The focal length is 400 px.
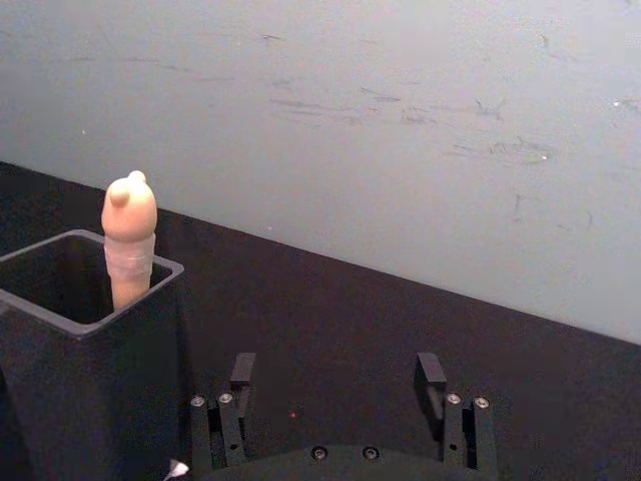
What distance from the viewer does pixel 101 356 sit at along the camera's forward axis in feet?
0.45

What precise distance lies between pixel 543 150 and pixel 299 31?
0.815 ft

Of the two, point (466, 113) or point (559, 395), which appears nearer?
point (559, 395)

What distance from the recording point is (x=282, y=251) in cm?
44.2

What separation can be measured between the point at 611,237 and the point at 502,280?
0.10 m

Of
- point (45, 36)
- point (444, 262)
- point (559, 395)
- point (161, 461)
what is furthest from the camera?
point (45, 36)

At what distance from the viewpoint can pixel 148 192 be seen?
0.436 feet

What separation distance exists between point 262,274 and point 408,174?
175 millimetres

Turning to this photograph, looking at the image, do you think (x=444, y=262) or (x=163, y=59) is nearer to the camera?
(x=444, y=262)

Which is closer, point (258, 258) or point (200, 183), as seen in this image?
point (258, 258)

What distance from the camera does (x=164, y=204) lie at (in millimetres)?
519

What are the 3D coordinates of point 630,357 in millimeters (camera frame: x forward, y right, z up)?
(335, 267, -100)

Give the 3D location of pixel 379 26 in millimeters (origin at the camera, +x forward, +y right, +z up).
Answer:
(351, 55, 192)

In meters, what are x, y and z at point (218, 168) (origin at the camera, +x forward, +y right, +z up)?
(0.468, -0.118, 0.085)

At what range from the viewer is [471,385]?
294 mm

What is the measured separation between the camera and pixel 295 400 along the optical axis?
0.878 ft

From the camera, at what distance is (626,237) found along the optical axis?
13.38 inches

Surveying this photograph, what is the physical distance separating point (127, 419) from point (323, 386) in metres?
0.15

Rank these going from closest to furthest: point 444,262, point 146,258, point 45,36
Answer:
point 146,258
point 444,262
point 45,36

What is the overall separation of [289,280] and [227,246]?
92 millimetres

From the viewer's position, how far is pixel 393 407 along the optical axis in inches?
10.63

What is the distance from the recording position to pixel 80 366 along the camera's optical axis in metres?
0.14

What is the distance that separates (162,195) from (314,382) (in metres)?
0.35
